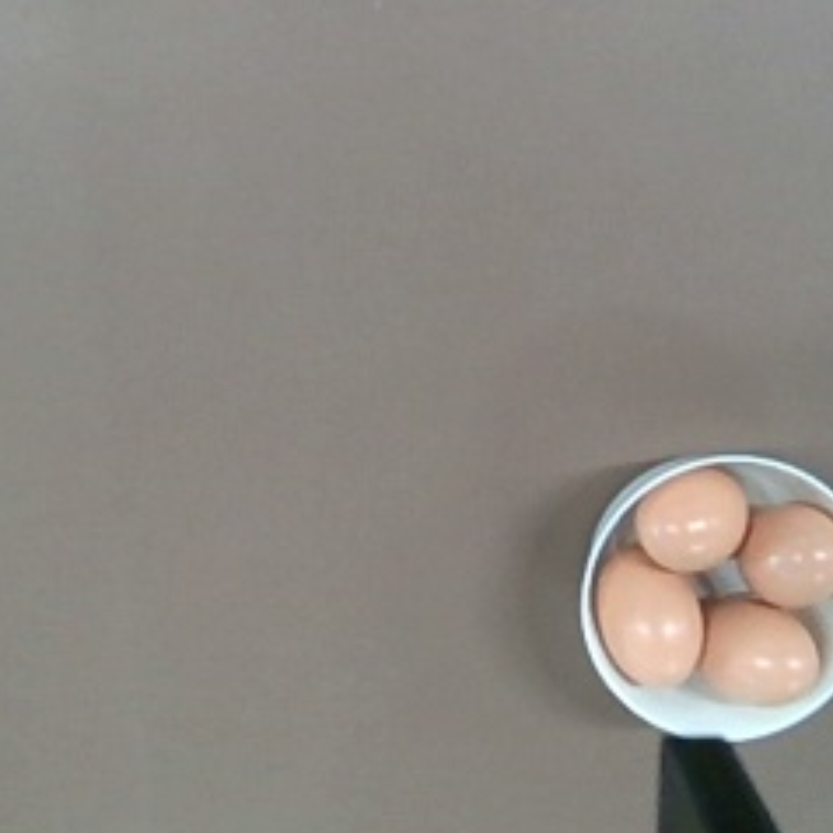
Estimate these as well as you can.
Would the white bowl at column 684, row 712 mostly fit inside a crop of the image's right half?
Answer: Yes.
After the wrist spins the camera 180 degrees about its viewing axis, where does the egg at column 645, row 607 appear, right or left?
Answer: Left.
